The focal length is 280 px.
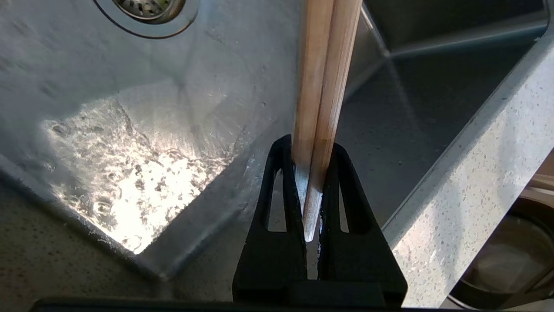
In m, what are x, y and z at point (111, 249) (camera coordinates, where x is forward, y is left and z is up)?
(0.337, 0.198, -0.112)

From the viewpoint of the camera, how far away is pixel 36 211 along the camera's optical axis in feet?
0.89

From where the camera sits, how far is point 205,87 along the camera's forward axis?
1.218ft

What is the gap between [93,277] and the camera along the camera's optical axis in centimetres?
26.4

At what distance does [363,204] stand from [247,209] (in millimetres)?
319

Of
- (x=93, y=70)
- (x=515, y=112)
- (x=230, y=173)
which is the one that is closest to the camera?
(x=515, y=112)

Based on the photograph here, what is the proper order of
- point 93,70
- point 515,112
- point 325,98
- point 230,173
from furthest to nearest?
1. point 230,173
2. point 93,70
3. point 515,112
4. point 325,98

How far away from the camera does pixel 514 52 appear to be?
11.71 inches

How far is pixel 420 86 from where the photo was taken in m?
0.35

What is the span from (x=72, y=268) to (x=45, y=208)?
8.2 cm

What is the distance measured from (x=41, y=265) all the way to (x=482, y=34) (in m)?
0.49

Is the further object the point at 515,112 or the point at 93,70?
the point at 93,70

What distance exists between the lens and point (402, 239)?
222 millimetres

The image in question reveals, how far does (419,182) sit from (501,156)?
0.293ft

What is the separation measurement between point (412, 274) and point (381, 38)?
0.35m

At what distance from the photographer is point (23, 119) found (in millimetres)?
295

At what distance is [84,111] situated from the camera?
12.46 inches

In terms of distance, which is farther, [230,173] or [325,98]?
[230,173]

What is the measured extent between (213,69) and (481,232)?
35.1cm

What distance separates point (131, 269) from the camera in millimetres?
339

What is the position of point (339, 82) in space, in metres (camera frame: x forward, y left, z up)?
(0.097, -0.021, 0.025)

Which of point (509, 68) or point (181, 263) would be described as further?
point (181, 263)

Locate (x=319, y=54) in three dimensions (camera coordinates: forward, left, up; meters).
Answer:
(0.090, -0.014, 0.032)
